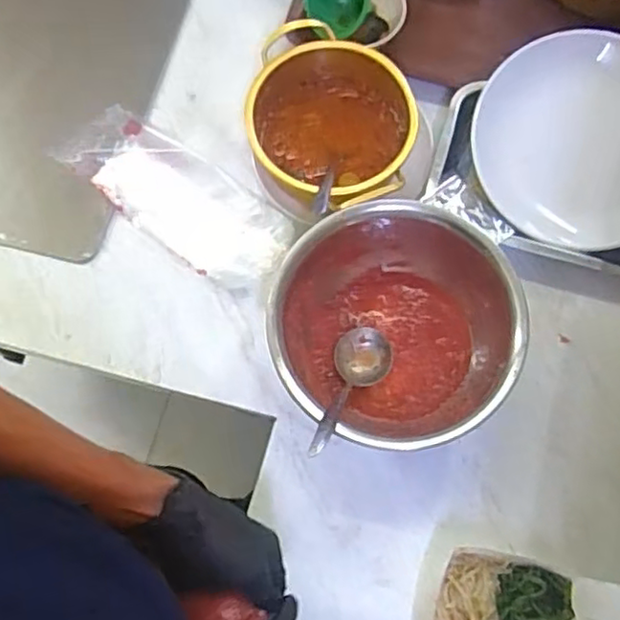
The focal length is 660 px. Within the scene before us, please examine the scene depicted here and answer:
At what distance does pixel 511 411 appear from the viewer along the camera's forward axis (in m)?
0.66

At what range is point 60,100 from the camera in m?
0.81

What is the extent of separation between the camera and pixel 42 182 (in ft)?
2.47

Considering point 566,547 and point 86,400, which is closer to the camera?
point 566,547

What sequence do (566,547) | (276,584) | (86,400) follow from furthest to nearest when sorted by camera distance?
1. (86,400)
2. (566,547)
3. (276,584)

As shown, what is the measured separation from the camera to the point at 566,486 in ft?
2.07

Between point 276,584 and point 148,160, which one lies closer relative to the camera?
point 276,584

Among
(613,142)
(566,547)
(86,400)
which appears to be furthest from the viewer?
(86,400)

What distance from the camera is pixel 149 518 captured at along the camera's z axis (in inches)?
18.95

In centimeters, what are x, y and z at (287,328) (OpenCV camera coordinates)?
(-2.2, 1.9, 65.7)

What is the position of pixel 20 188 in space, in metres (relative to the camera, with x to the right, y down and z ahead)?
(-0.316, -0.130, 0.757)

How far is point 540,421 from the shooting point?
2.153ft

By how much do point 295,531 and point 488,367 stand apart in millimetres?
254

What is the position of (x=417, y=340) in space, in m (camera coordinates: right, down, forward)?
(0.113, 0.032, 0.678)

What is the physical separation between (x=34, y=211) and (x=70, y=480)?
1.313 ft

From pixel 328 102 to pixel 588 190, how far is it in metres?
0.30

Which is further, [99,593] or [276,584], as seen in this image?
[276,584]

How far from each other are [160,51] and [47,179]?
0.21 m

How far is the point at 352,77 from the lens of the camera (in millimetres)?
742

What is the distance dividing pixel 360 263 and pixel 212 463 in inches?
11.40

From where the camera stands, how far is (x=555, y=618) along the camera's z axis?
0.56 m

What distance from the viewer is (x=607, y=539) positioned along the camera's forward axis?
1.962ft

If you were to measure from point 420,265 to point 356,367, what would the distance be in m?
0.13
